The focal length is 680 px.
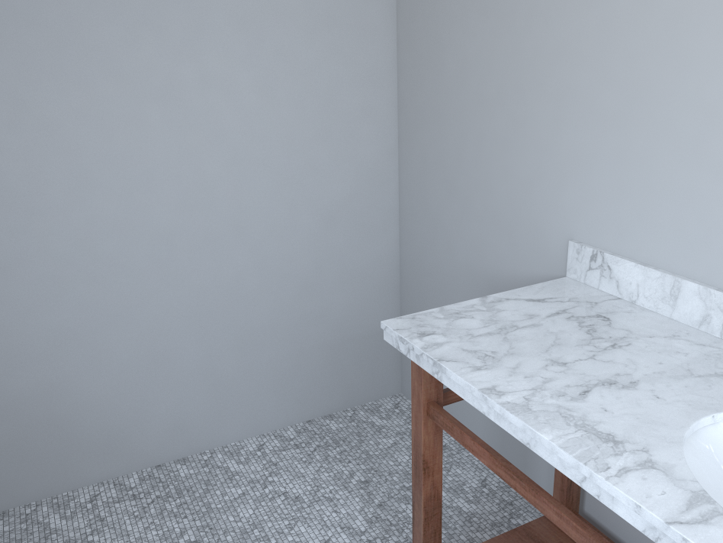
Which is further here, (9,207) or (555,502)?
(9,207)

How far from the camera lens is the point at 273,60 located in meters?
2.40

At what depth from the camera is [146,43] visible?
2.19m

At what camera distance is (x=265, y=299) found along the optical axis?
265 centimetres

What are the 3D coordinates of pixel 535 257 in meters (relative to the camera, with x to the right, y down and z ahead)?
(0.54, -0.04, 2.10)

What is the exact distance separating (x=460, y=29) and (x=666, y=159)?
91 centimetres

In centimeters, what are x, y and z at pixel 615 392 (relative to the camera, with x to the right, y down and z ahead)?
(50, 24, 133)

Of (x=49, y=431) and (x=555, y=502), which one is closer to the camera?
(x=555, y=502)

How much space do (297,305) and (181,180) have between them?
680 mm

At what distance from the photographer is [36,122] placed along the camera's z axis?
212cm

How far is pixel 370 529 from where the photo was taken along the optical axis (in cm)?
225

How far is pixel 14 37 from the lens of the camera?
2.03 meters

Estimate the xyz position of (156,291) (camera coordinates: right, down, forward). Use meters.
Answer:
(-0.74, 0.07, 2.44)

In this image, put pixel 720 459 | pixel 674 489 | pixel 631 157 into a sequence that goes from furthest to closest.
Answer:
1. pixel 631 157
2. pixel 720 459
3. pixel 674 489

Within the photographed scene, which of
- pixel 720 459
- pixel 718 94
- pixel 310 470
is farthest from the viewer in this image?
pixel 310 470

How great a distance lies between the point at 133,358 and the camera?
2.47 metres

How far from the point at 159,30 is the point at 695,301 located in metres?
1.79

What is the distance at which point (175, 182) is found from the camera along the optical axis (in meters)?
2.36

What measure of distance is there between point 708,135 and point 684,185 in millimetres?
129

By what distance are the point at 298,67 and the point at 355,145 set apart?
1.22 feet

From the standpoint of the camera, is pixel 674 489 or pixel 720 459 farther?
pixel 720 459

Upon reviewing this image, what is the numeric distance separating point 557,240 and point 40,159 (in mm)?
1623

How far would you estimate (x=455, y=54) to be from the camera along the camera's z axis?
2280 mm
